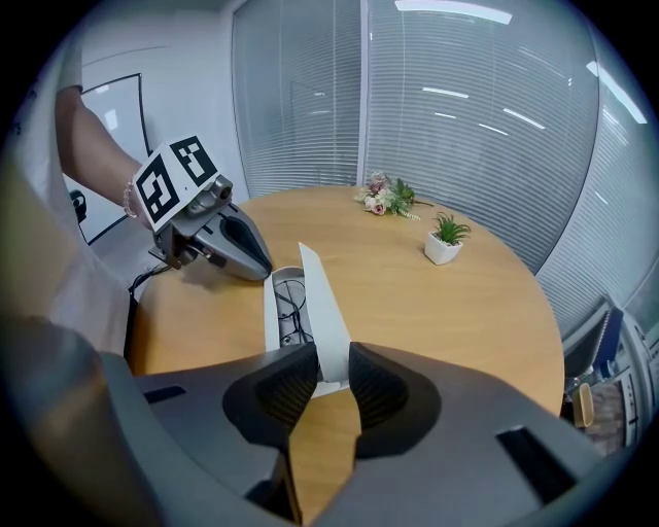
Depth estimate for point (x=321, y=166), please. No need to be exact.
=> 85 centimeters, roughly.
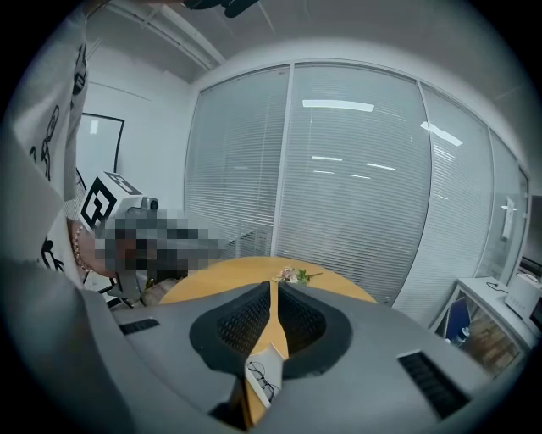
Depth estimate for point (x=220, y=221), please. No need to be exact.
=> 116 centimeters, roughly.
